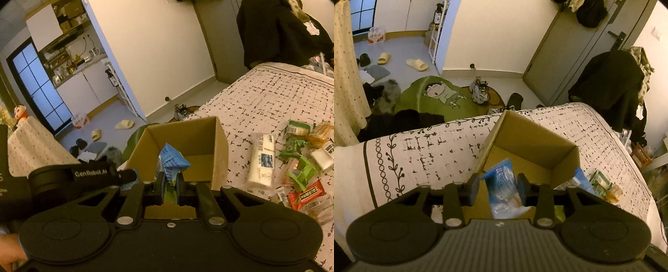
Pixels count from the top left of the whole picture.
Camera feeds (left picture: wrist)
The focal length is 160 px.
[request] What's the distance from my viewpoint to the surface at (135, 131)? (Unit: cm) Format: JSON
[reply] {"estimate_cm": 140.8}
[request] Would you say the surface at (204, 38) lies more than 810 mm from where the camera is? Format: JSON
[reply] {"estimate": true}
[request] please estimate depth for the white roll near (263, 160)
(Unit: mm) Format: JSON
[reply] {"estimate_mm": 240}
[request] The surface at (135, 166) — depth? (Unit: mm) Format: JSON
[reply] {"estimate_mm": 279}
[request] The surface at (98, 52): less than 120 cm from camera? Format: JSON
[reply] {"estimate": false}
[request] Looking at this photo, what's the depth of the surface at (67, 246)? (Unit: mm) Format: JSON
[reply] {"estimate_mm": 34}
